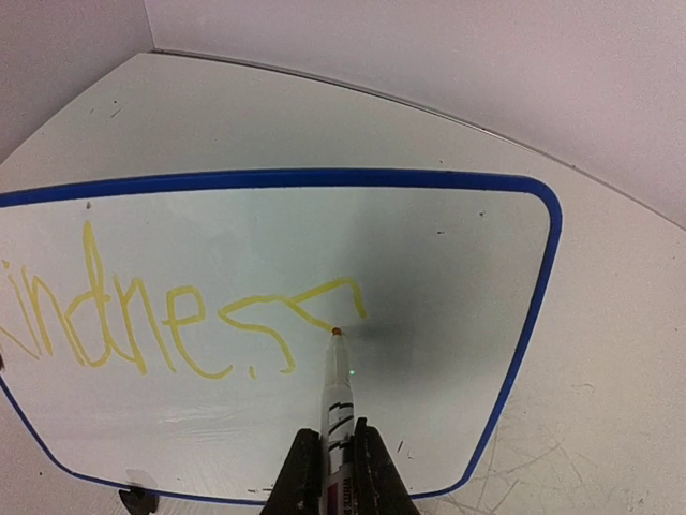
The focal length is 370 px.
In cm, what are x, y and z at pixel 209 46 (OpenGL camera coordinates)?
(-23.9, 40.4, -59.9)

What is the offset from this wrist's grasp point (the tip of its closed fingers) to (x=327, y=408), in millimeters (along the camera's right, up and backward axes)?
(-4, 8, -6)

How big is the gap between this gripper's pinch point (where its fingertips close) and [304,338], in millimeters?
55

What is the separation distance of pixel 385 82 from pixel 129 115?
39.4 centimetres

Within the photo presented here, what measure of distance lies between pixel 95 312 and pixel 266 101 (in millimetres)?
425

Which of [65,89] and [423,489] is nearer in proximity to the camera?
[423,489]

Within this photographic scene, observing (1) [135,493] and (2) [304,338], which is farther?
(1) [135,493]

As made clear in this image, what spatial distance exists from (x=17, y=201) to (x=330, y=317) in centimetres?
13.8

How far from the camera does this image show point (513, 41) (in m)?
0.382

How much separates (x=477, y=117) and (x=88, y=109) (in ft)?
2.051

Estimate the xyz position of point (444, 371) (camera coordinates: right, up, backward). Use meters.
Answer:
(0.049, -0.050, -0.155)

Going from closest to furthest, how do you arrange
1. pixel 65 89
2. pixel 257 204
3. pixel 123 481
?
pixel 257 204 < pixel 123 481 < pixel 65 89

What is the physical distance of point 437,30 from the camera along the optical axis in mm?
420

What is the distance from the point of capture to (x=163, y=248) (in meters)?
0.123

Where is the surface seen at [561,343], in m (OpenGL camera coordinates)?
(0.211, -0.079, -0.295)

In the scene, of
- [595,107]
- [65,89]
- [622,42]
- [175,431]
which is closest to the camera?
[175,431]

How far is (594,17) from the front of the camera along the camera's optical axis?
303 millimetres

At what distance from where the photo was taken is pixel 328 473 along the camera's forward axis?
75mm

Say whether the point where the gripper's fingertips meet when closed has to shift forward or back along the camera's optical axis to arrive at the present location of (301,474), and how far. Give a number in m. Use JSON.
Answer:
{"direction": "back", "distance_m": 0.025}

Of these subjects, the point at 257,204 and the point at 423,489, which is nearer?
the point at 257,204

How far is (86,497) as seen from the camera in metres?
0.208

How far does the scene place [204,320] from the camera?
13.7 cm

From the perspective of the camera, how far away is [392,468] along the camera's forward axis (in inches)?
2.81

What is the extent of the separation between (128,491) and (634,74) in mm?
675

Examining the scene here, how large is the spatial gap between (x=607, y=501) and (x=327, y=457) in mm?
315

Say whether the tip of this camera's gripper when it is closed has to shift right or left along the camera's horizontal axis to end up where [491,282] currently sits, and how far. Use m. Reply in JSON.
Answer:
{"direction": "right", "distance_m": 0.059}

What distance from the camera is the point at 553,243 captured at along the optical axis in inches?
5.04
